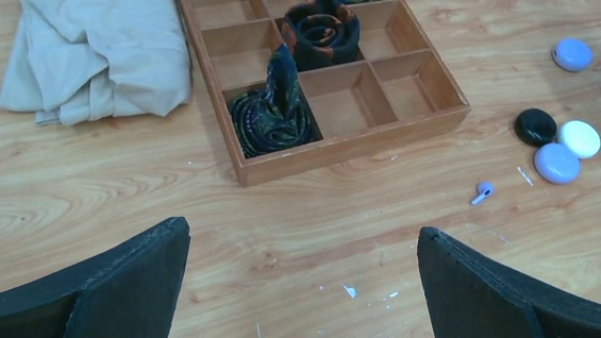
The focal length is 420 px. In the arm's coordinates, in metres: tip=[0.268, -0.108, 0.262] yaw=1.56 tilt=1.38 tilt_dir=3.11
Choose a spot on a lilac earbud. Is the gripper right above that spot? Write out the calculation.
Lilac earbud: pixel (485, 187)
Going straight down, the gripper lands at: (269, 336)
Gap right in the picture ≈ 0.226 m
Gap up in the picture ≈ 0.161 m
Picture right, in the arm's axes = (cos(yaw), sin(yaw)) = (cos(1.56), sin(1.56)) = (0.011, 1.000)
Picture up, in the arm's axes = (-sin(yaw), cos(yaw)) = (-1.000, 0.011)
Move = gap right × picture right + gap up × picture up = 0.226 × (0.011, 1.000) + 0.161 × (-1.000, 0.011) = (-0.159, 0.228) m
Target = tip + move = (0.268, -0.108) + (-0.159, 0.228) = (0.109, 0.120) m
Length of the move = √((-0.159)² + 0.228²) = 0.278 m
Lined up (within 0.02 m)? 0.278 ≥ 0.02, so no
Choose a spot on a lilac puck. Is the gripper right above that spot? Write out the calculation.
Lilac puck: pixel (558, 166)
Going straight down, the gripper lands at: (269, 336)
Gap right in the picture ≈ 0.315 m
Gap up in the picture ≈ 0.190 m
Picture right, in the arm's axes = (cos(yaw), sin(yaw)) = (cos(1.56), sin(1.56)) = (0.011, 1.000)
Picture up, in the arm's axes = (-sin(yaw), cos(yaw)) = (-1.000, 0.011)
Move = gap right × picture right + gap up × picture up = 0.315 × (0.011, 1.000) + 0.190 × (-1.000, 0.011) = (-0.187, 0.317) m
Target = tip + move = (0.268, -0.108) + (-0.187, 0.317) = (0.081, 0.209) m
Length of the move = √((-0.187)² + 0.317²) = 0.368 m
Lined up (within 0.02 m)? 0.368 ≥ 0.02, so no
